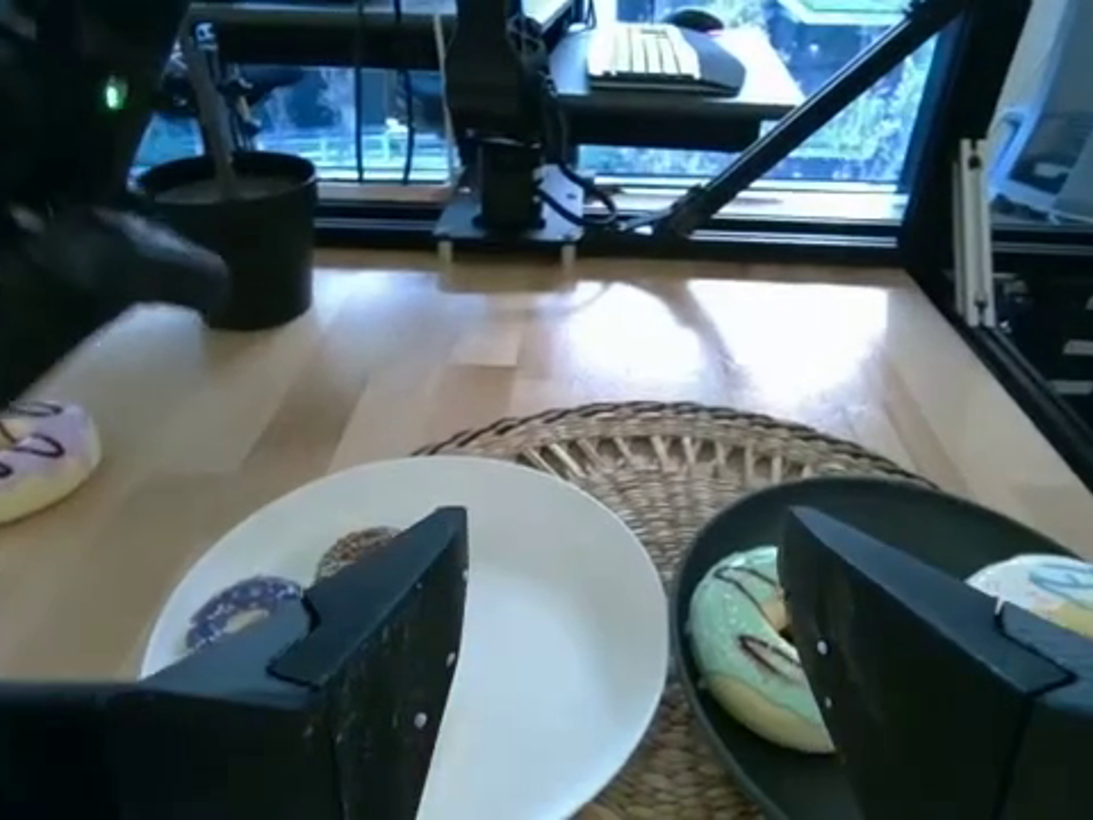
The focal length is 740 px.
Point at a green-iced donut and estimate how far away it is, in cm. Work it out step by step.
Pixel: (754, 679)
Edge pixels: (724, 562), (775, 741)
Size in pixels = sqrt((775 - 724)^2 + (741 - 562)^2) = 186 px
Real size ≈ 6.5 cm
Depth = focal length * real size / size in pixels = 740 * 6.5 / 186 = 25.9 cm
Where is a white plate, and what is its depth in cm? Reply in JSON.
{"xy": [563, 645], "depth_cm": 27.9}
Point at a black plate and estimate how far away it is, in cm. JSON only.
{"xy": [952, 534], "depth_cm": 33.3}
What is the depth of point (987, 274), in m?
0.55
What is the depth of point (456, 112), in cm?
56.2
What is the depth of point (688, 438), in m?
0.40
